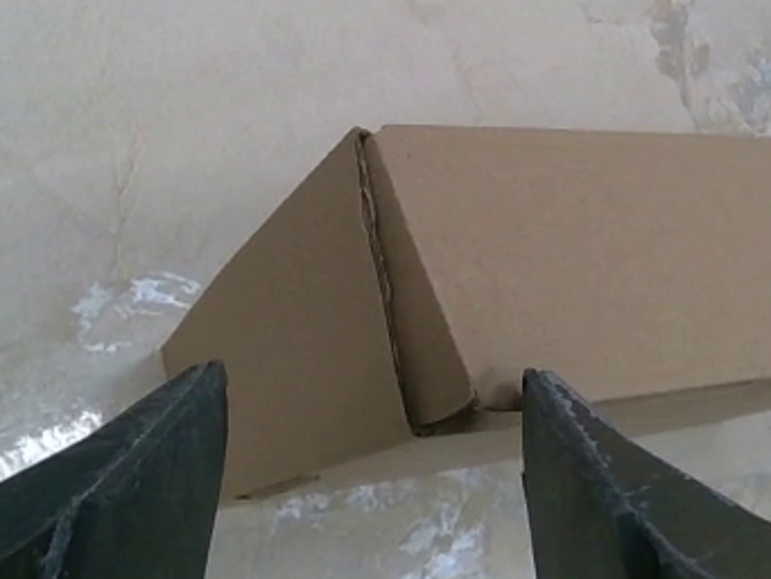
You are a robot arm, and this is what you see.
**Still short of the cardboard near (692, 277) after the jaws advance 25 millimetres straight ahead? (yes/no)**
yes

**If I wanted my jaws lined up with the cardboard near (692, 277), how far would I slide sideways? Give it in millimeters.**
right by 67

